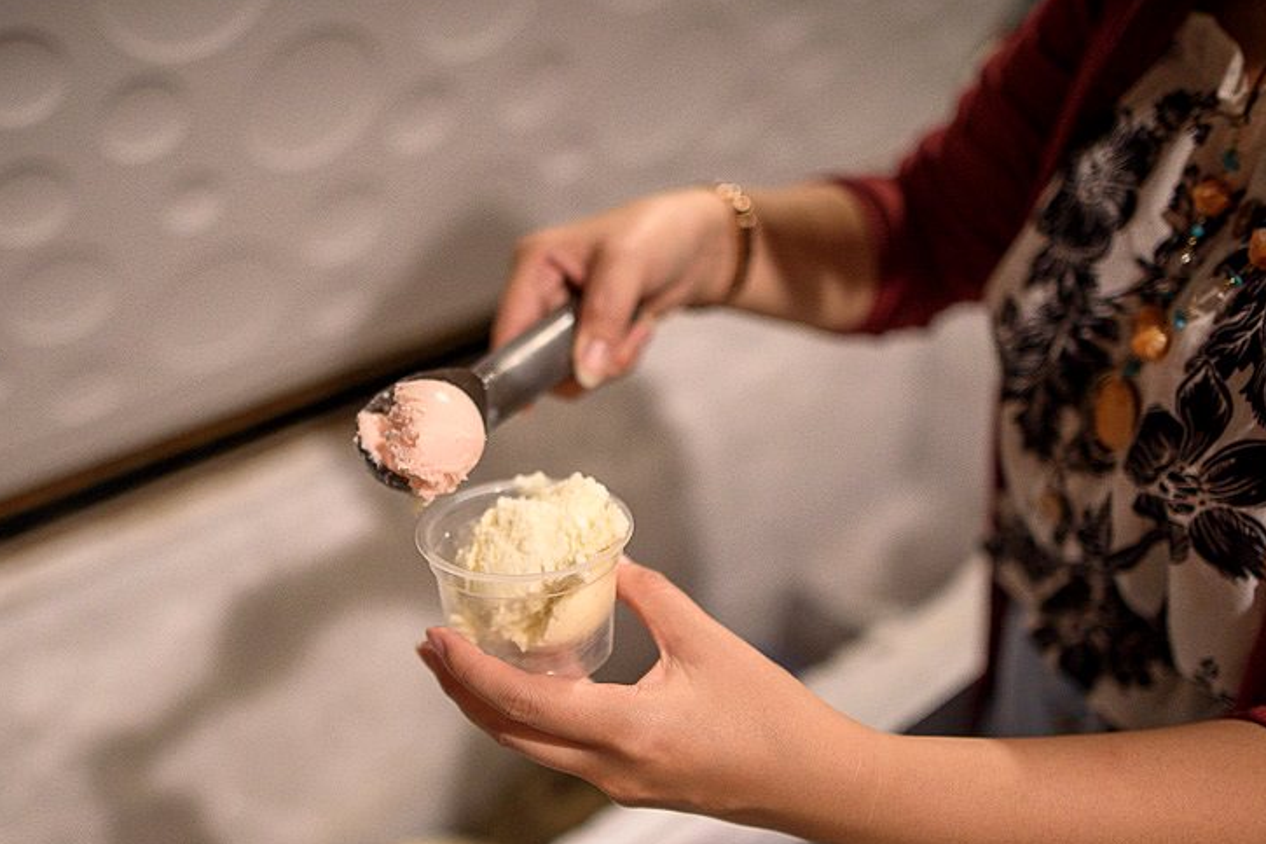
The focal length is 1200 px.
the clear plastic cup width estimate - 7.6 centimeters.
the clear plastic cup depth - 38.3 centimeters.
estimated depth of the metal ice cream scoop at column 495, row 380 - 43.6 centimeters.
